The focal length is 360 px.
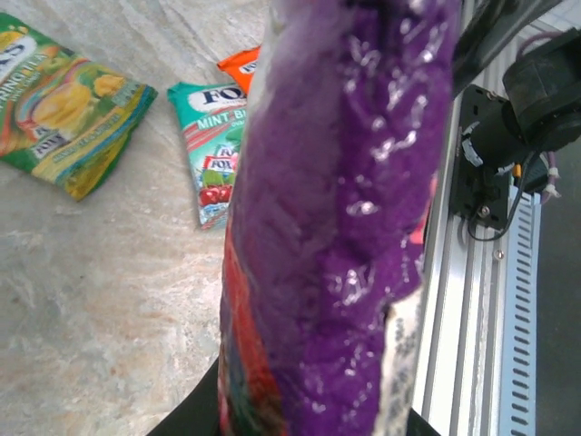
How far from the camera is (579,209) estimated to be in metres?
0.46

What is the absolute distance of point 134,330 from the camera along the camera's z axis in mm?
286

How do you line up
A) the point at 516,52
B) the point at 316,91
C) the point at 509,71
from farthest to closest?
the point at 516,52 → the point at 509,71 → the point at 316,91

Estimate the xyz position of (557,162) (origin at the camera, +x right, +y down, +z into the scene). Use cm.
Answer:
(36.6, -7.8, 48.0)

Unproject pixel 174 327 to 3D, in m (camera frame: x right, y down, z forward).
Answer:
(-0.095, 0.089, 0.294)

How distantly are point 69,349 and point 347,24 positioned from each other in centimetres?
31.1

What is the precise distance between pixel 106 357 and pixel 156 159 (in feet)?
0.59

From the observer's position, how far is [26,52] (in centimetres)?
32.1

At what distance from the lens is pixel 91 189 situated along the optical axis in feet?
1.01

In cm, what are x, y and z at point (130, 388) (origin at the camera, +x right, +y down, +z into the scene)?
(-12.3, 13.0, 27.1)

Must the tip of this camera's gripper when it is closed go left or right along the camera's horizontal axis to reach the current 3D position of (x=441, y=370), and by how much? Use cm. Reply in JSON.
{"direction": "right", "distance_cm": 14.3}

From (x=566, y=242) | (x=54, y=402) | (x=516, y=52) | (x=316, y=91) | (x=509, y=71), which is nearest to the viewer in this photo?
(x=316, y=91)

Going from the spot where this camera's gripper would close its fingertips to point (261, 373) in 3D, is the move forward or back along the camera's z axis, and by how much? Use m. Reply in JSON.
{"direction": "back", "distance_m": 0.043}

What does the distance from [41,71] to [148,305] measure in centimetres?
22.9

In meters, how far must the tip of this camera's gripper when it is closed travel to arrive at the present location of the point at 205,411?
0.04

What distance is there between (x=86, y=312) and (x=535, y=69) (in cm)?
44.4

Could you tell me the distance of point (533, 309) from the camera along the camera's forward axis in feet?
1.25

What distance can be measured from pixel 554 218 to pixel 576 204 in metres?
0.05

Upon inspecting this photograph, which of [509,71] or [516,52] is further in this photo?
[516,52]

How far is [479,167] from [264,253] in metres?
0.43

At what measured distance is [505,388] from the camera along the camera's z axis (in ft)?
1.13

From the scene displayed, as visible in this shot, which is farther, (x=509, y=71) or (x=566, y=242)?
(x=566, y=242)

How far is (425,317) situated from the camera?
35.0 cm

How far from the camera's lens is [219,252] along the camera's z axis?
1.062ft

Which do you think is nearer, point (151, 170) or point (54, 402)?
point (54, 402)

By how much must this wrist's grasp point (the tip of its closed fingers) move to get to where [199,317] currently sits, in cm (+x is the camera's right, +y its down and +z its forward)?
(-7.8, 5.0, 20.5)

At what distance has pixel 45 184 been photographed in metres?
0.31
